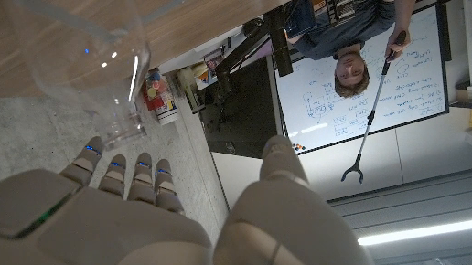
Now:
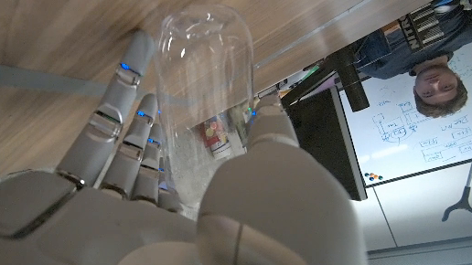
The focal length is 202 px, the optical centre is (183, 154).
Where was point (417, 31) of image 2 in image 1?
[336, 6]
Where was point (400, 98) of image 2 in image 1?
[325, 79]
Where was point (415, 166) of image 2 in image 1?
[328, 139]
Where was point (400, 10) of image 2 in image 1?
out of view
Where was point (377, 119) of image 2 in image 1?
[306, 96]
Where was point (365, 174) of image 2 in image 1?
[293, 145]
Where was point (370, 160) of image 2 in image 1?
[298, 133]
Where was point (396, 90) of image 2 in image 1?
[323, 71]
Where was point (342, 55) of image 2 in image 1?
[275, 16]
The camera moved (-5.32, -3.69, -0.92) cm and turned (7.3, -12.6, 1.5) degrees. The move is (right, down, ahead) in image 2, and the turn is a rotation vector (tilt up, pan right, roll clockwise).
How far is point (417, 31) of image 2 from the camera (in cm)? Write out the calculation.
Match in image 1: (336, 6)
Lens distortion: small, but non-square pixels can throw off triangulation
Depth ≈ 48.6 cm
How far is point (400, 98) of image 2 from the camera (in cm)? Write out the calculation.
Match in image 1: (325, 79)
Lens distortion: small, but non-square pixels can throw off triangulation
Depth ≈ 150.4 cm
